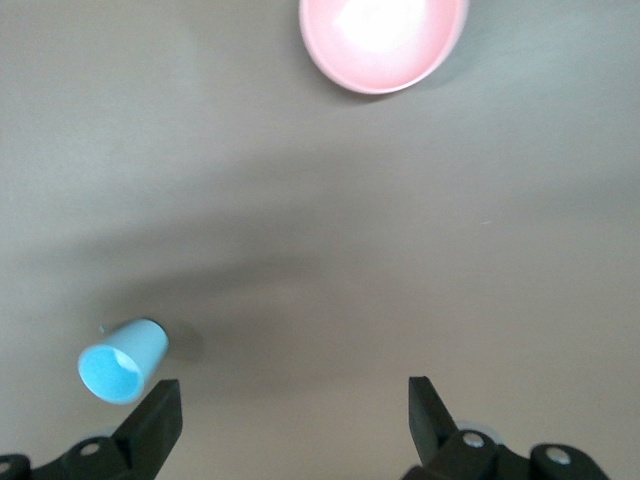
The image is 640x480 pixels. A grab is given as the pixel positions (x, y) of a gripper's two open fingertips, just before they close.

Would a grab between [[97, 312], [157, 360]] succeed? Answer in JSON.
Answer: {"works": false, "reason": "finger_hits_object"}

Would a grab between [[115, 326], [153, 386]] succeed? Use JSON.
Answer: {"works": true}

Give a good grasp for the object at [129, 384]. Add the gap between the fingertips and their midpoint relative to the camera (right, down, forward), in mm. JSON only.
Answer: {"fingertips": [[96, 335], [153, 384]], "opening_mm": 90, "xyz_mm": [-238, 144, 464]}

